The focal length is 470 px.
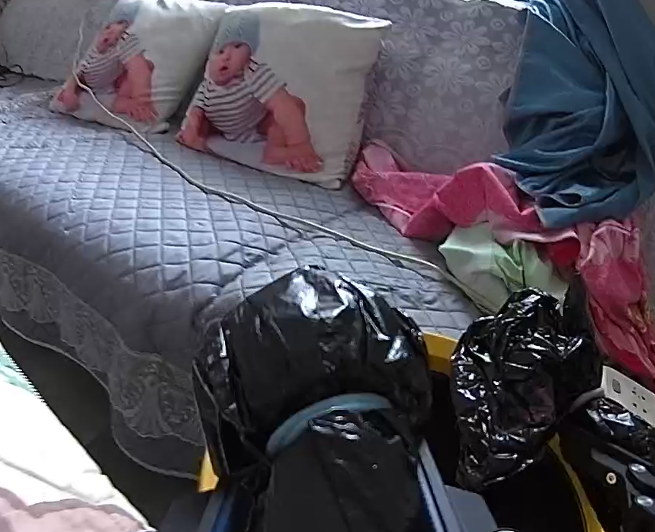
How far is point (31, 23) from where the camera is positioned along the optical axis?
1354mm

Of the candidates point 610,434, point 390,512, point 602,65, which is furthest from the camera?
point 602,65

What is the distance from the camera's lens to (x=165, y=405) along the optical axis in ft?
1.79

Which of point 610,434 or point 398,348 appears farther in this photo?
point 610,434

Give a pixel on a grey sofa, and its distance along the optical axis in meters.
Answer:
[144,204], 0.657 meters

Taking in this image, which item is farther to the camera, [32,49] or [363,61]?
[32,49]

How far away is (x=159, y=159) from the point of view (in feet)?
2.77

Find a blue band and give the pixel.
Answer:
(335, 405)

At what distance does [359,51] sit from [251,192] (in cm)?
36.2

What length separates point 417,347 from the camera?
0.394ft

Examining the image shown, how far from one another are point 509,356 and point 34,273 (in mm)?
683

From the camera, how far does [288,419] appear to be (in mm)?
102

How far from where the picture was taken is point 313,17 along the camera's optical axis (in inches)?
33.88

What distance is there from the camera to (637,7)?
65.9 cm

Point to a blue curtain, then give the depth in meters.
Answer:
(586, 90), 0.716 meters

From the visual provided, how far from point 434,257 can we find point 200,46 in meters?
0.74

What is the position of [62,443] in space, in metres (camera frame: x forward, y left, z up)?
(0.233, 0.159, -0.100)

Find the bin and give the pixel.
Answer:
(543, 515)

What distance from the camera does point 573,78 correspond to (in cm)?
73.1

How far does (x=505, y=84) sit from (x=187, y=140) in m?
0.66

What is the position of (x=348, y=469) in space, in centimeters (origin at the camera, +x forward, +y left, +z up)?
(9.0, -0.4, -4.1)
